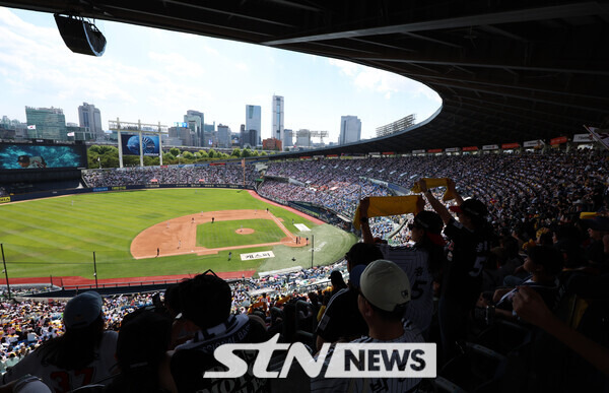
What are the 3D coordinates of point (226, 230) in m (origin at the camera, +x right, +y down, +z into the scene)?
(-9.69, 4.18, 35.81)

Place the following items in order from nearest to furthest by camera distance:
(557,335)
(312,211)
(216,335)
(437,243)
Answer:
(557,335), (216,335), (437,243), (312,211)

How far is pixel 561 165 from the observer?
85.7 feet

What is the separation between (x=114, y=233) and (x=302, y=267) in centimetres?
2323

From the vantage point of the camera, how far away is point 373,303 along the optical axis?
1.77 meters

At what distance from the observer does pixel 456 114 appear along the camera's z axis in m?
24.7

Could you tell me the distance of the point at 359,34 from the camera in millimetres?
7180

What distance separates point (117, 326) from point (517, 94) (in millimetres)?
18998

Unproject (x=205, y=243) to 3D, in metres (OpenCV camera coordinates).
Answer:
(-10.64, 5.02, 30.86)

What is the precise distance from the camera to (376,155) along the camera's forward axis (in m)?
66.2

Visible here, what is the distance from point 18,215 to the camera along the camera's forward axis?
3938 cm

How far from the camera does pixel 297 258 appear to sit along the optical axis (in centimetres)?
2753

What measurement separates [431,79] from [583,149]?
24486 mm

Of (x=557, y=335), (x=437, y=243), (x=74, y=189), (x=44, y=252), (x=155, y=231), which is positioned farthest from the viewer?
(x=74, y=189)

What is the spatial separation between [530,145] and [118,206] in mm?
58996

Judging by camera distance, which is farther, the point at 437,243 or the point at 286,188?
the point at 286,188

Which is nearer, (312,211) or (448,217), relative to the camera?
(448,217)

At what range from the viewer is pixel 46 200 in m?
50.2

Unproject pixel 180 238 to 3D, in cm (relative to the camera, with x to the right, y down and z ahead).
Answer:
(-1402, 469, 3238)

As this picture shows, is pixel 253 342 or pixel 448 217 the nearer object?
pixel 253 342

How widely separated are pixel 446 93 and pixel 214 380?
2051cm

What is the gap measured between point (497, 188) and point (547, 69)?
24.2 meters

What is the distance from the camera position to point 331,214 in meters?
42.6
